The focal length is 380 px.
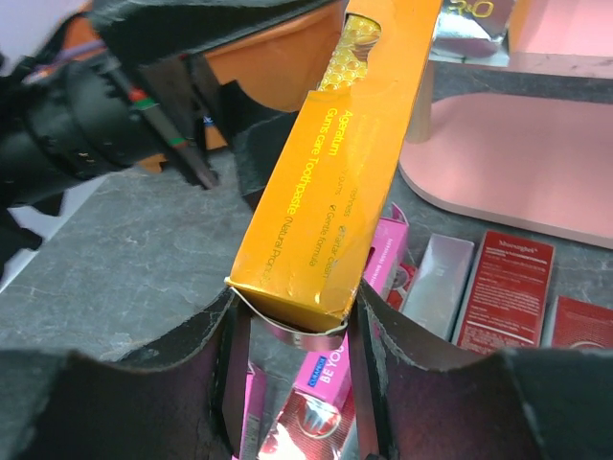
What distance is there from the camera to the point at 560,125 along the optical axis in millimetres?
404

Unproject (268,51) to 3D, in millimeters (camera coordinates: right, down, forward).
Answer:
(-39, -196, 406)

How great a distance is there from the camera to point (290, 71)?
0.433 meters

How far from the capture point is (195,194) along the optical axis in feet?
1.689

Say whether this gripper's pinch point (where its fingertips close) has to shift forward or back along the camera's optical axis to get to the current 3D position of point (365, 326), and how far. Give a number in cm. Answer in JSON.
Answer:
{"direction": "back", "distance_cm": 5.0}

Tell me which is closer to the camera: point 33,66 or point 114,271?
point 33,66

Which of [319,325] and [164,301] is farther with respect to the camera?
[164,301]

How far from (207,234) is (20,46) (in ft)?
1.216

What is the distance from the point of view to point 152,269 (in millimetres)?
455

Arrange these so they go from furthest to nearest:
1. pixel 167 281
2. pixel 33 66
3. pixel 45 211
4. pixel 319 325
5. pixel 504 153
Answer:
pixel 167 281, pixel 504 153, pixel 45 211, pixel 33 66, pixel 319 325

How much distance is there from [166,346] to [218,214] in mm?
414

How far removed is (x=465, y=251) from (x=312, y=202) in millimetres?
250

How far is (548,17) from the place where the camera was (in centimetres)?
25.1

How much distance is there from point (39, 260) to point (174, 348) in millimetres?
549

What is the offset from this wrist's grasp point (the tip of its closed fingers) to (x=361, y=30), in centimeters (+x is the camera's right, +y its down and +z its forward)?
(2.5, -10.4, 0.5)

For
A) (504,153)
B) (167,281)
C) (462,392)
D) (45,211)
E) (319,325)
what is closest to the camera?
(462,392)

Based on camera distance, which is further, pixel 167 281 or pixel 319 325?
pixel 167 281

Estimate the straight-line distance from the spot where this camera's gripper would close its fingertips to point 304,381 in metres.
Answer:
0.144

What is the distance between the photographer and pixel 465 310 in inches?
11.99

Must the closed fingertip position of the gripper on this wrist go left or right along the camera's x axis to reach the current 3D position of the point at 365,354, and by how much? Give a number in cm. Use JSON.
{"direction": "right", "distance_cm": 1.8}

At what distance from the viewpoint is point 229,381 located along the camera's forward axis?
9.0cm

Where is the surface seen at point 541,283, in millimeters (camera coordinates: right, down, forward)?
(194, 43, 303)

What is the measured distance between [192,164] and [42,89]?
79 mm

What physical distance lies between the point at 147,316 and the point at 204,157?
292 millimetres

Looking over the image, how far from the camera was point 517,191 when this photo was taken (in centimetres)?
37.0

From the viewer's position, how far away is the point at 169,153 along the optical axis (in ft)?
0.560

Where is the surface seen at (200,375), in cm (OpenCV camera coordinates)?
(-1.9, 2.6, 6.6)
